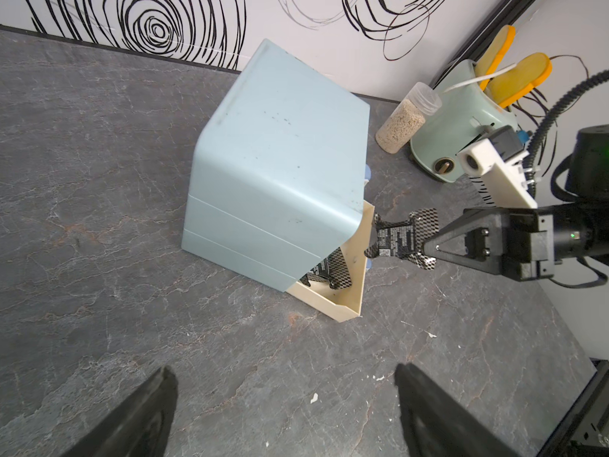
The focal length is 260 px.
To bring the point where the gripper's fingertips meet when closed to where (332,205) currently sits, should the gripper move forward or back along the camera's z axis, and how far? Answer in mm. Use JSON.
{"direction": "forward", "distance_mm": 98}

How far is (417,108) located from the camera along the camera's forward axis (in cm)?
52.4

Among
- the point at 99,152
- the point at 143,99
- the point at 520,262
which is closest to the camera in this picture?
the point at 520,262

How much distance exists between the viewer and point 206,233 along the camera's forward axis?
0.24 m

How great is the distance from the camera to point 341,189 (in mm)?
204

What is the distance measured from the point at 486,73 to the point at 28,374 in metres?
0.77

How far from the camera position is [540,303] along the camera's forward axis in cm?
59.1

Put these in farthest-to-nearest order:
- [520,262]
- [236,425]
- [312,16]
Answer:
[312,16] > [520,262] > [236,425]

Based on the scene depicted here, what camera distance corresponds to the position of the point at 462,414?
7.0 centimetres

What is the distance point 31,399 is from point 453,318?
0.53 meters

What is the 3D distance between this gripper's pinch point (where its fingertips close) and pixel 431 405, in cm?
4.7

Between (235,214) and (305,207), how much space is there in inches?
2.43

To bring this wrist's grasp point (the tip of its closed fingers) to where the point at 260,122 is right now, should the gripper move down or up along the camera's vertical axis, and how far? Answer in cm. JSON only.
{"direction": "up", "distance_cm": 12.8}

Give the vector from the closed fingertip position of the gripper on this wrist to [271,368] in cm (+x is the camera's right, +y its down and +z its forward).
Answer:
(-3.0, 9.2, 18.2)

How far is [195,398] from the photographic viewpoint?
0.23 metres

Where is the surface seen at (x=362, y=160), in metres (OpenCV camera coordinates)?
(0.051, -0.057, 0.236)

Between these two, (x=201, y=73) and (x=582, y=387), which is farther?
(x=582, y=387)

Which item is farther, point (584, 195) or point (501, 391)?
point (501, 391)

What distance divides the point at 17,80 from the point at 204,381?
0.40 m

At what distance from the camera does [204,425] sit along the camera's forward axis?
22.8 centimetres

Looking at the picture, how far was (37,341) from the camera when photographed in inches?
7.85

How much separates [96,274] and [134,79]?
0.29 m

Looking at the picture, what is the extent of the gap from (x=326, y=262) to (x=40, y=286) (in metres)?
0.30

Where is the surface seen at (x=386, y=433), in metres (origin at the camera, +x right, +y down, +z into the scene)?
(0.094, 0.224, 0.304)

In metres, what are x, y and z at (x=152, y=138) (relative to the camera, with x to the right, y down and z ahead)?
(-0.210, -0.116, 0.337)

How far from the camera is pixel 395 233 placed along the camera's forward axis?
32.0 cm

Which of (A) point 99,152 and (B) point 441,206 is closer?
(A) point 99,152
